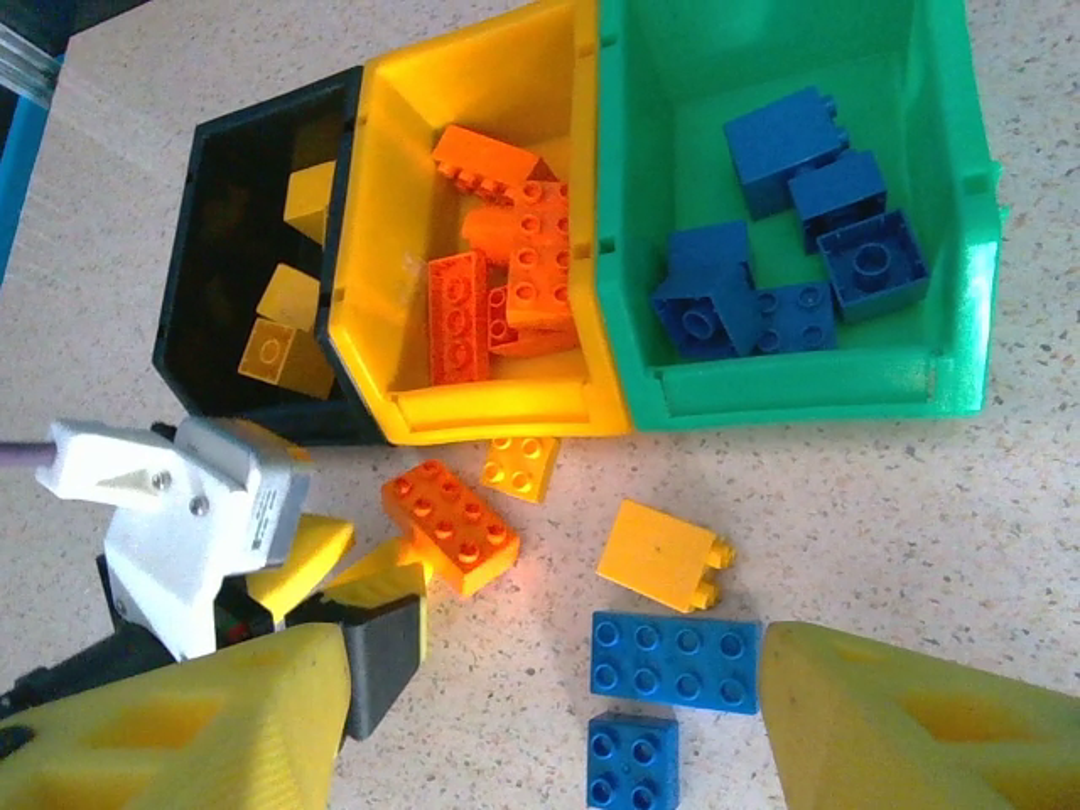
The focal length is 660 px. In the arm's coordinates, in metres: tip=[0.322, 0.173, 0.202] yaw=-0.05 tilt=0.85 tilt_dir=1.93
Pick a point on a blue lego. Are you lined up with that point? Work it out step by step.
Blue lego: at (680, 662)
Going straight down, the gripper lands at: (749, 630)
Gap right in the picture ≈ -0.025 m
Gap up in the picture ≈ -0.011 m
Picture right, in the arm's axes = (cos(yaw), sin(yaw)) = (cos(-0.05), sin(-0.05)) = (0.999, -0.050)
Picture up, in the arm's axes = (-sin(yaw), cos(yaw)) = (0.050, 0.999)
Move = gap right · picture right + gap up · picture up = -0.025 · (0.999, -0.050) + (-0.011) · (0.050, 0.999) = (-0.026, -0.010) m
Target = tip + move = (0.322, 0.173) + (-0.026, -0.010) = (0.296, 0.163) m
Distance to move = √((-0.026)² + (-0.010)²) = 0.028 m
Lined up (within 0.02 m)? 0.028 ≥ 0.02, so no
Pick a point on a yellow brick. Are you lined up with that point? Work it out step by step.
Yellow brick: at (665, 557)
Going straight down, the gripper lands at: (749, 630)
Gap right in the picture ≈ -0.026 m
Gap up in the picture ≈ 0.027 m
Picture right, in the arm's axes = (cos(yaw), sin(yaw)) = (cos(-0.05), sin(-0.05)) = (0.999, -0.050)
Picture up, in the arm's axes = (-sin(yaw), cos(yaw)) = (0.050, 0.999)
Move = gap right · picture right + gap up · picture up = -0.026 · (0.999, -0.050) + 0.027 · (0.050, 0.999) = (-0.025, 0.028) m
Target = tip + move = (0.322, 0.173) + (-0.025, 0.028) = (0.297, 0.201) m
Distance to move = √((-0.025)² + 0.028²) = 0.038 m
Lined up (within 0.02 m)? 0.038 ≥ 0.02, so no
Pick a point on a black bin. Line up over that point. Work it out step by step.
Black bin: at (233, 237)
Going straight down, the gripper lands at: (749, 630)
Gap right in the picture ≈ -0.258 m
Gap up in the picture ≈ 0.214 m
Picture right, in the arm's axes = (cos(yaw), sin(yaw)) = (cos(-0.05), sin(-0.05)) = (0.999, -0.050)
Picture up, in the arm's axes = (-sin(yaw), cos(yaw)) = (0.050, 0.999)
Move = gap right · picture right + gap up · picture up = -0.258 · (0.999, -0.050) + 0.214 · (0.050, 0.999) = (-0.247, 0.227) m
Target = tip + move = (0.322, 0.173) + (-0.247, 0.227) = (0.075, 0.400) m
Distance to move = √((-0.247)² + 0.227²) = 0.335 m
Already lined up (within 0.02 m)? 0.335 ≥ 0.02, so no
